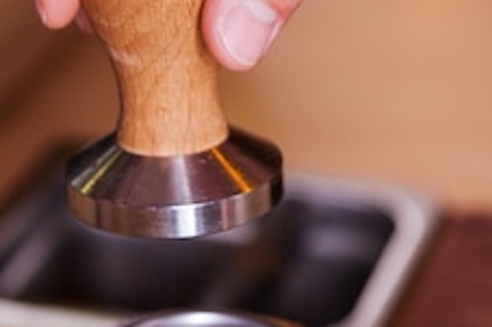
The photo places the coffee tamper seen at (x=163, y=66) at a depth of 28 inches.
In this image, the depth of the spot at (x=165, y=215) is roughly 28 inches.
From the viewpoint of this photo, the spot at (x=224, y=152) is 29 inches away.
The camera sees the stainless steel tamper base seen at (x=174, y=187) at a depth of 28 inches.
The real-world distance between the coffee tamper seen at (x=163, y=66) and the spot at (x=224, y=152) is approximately 1 inch.
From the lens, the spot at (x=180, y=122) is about 29 inches away.
